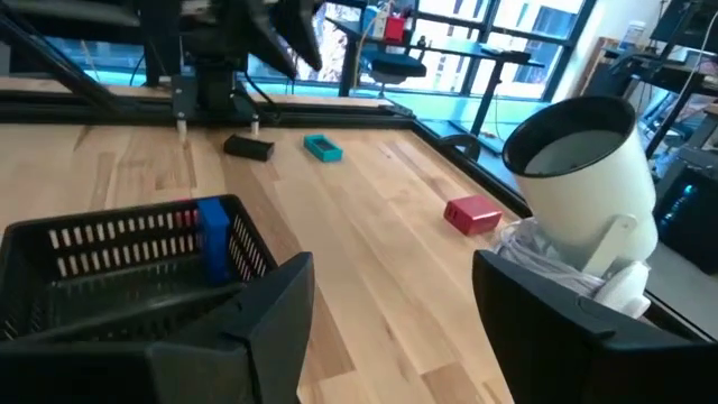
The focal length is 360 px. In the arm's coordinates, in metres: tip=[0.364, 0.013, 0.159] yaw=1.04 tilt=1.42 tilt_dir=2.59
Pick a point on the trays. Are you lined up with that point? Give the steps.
Trays: pixel (112, 269)
Going straight down, the gripper lands: below the image
Error right in the image ≈ -0.196 m
Error up in the image ≈ 0.135 m
Image right, in the arm's axes = (cos(yaw), sin(yaw)) = (cos(1.04), sin(1.04)) = (0.506, 0.862)
Image up, in the arm's axes = (-sin(yaw), cos(yaw)) = (-0.862, 0.506)
Move = error right * image right + error up * image up = -0.196 * (0.506, 0.862) + 0.135 * (-0.862, 0.506) = (-0.216, -0.101) m
New position = tip + move = (0.364, 0.013) + (-0.216, -0.101) = (0.148, -0.088) m
Length of the move = sqrt((-0.216)^2 + (-0.101)^2) = 0.238 m
Lined up (within 0.02 m)? 0.238 >= 0.02, so no
